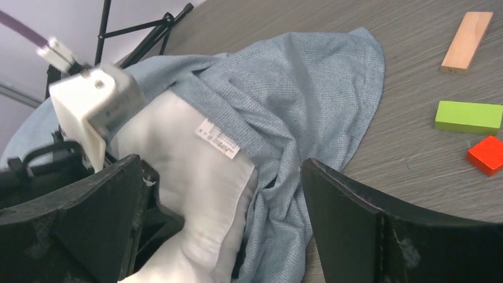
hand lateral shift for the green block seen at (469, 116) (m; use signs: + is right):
0.247
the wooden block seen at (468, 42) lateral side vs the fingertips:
right
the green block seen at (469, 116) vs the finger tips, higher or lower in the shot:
higher
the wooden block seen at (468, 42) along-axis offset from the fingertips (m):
0.197
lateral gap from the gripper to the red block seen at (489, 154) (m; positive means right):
0.249
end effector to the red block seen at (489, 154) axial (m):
0.067
